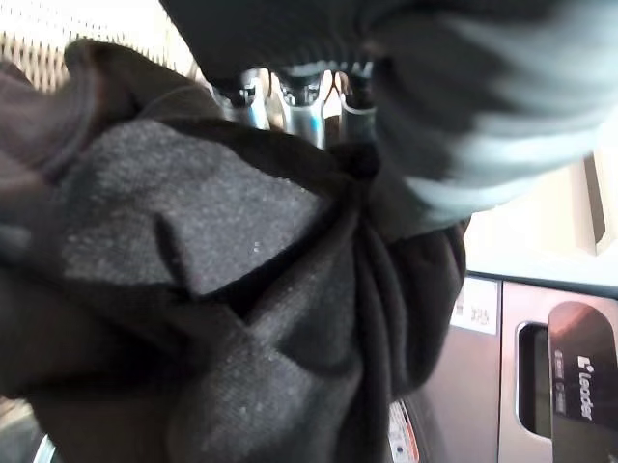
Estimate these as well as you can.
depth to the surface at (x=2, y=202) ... 2.5 in
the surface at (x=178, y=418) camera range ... 2.4 in
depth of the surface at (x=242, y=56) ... 2.9 in
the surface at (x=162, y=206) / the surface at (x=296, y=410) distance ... 2.0 in
